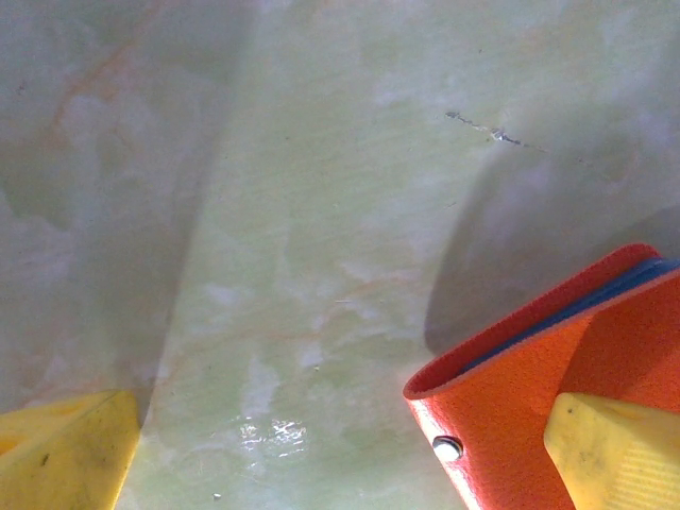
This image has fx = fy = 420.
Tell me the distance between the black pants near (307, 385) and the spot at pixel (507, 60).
The camera can't see the black pants from here.
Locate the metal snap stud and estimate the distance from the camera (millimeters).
(448, 448), 88 mm
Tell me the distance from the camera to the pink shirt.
I don't see any pink shirt in this image.
